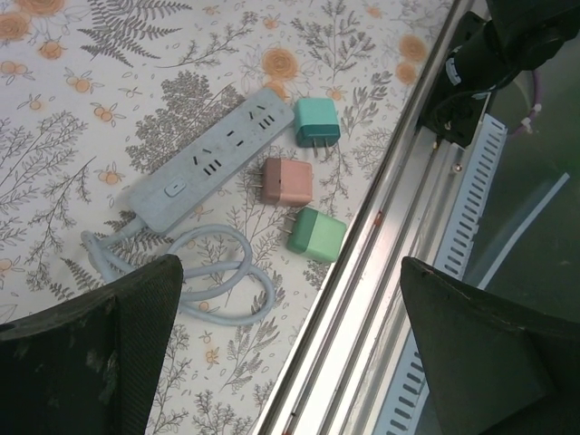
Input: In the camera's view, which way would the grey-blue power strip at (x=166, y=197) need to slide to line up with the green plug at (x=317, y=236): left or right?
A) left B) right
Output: B) right
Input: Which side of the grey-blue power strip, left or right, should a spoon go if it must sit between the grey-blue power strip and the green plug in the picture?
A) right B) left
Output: A) right
